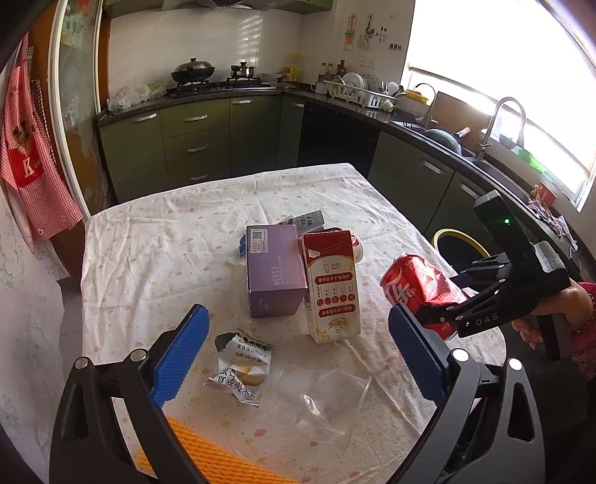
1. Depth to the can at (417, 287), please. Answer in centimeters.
The camera is 22.7 cm from the can at (417, 287).
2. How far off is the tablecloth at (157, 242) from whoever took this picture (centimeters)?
Roughly 32.0 cm.
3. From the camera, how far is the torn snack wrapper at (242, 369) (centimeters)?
Its depth is about 19.1 cm.
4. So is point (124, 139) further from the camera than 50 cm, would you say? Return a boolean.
True
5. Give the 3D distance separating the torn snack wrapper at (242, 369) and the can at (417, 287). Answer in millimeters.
Estimated: 202 mm.
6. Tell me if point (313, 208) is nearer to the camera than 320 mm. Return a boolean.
False
